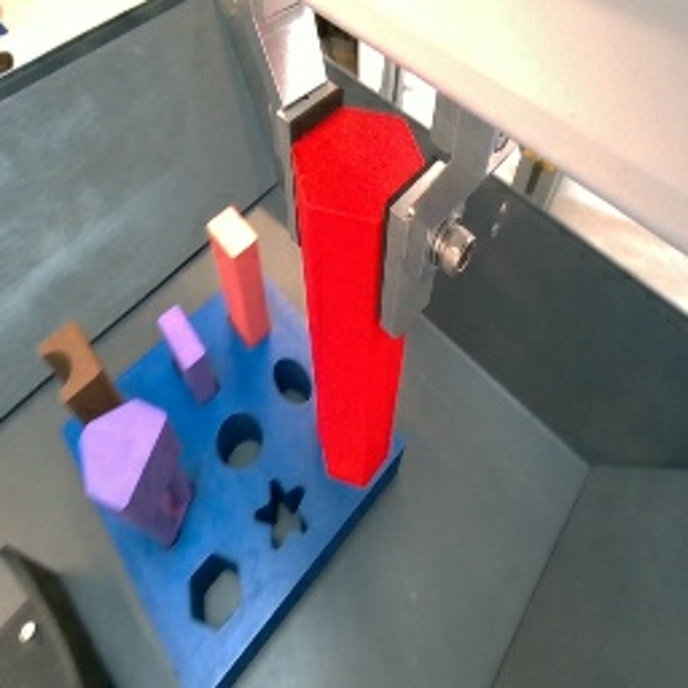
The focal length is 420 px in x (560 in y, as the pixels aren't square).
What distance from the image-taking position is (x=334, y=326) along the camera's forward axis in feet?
0.477

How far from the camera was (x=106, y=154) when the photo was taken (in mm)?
487

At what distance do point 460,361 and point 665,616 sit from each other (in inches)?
9.83

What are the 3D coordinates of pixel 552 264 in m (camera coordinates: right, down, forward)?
(0.191, -0.052, 0.369)

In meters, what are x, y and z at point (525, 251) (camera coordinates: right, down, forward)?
(0.173, -0.063, 0.382)

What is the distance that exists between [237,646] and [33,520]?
0.782ft

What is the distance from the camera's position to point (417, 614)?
37.2cm

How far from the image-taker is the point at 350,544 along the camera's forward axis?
39.6 cm

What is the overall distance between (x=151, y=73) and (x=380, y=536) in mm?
482

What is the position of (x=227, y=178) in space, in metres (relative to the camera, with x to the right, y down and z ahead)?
(-0.148, -0.168, 0.566)

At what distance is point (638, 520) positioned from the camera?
1.136 ft

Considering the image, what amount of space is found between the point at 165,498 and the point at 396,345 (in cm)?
23.7

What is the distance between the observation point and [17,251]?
17.56 inches

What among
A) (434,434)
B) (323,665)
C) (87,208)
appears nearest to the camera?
(323,665)

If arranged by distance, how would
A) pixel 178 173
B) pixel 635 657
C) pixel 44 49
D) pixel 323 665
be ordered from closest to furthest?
pixel 635 657 < pixel 323 665 < pixel 178 173 < pixel 44 49

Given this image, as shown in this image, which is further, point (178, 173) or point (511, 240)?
point (178, 173)

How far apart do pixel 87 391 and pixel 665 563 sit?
0.430 metres

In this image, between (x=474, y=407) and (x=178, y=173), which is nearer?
(x=474, y=407)

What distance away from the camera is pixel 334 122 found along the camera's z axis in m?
0.134

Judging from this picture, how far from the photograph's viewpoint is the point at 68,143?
1.529ft

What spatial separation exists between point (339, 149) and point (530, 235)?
302 millimetres

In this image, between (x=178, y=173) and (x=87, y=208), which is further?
(x=178, y=173)

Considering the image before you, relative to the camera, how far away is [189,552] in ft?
1.127
